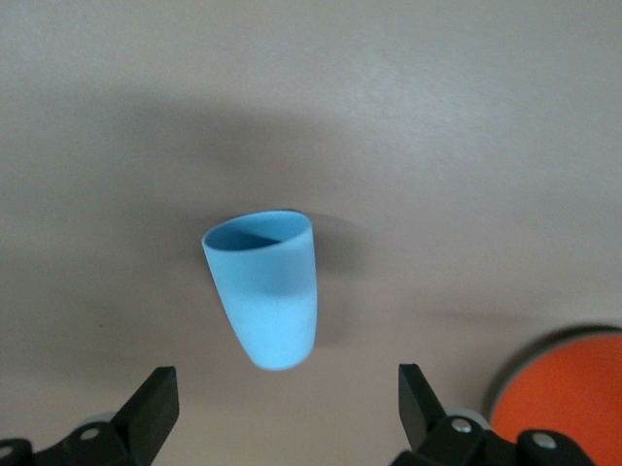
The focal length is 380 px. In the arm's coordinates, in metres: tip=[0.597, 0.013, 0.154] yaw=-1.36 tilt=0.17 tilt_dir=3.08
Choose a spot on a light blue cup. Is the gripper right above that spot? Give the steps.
Light blue cup: pixel (259, 254)
Where the gripper would land: (301, 286)
Offset right in the image ≈ -0.024 m
Offset up in the image ≈ 0.028 m
Image right, in the arm's axes = (cos(yaw), sin(yaw)) = (cos(-1.36), sin(-1.36)) = (0.209, -0.978)
Image up, in the arm's axes = (-sin(yaw), cos(yaw)) = (0.978, 0.209)
Move = offset right * image right + offset up * image up = -0.024 * (0.209, -0.978) + 0.028 * (0.978, 0.209) = (0.022, 0.029) m
New position = tip + move = (0.597, 0.013) + (0.022, 0.029) = (0.619, 0.042) m
Distance to move = sqrt(0.022^2 + 0.029^2) = 0.036 m
Lined up (within 0.02 m)? 0.036 >= 0.02, so no
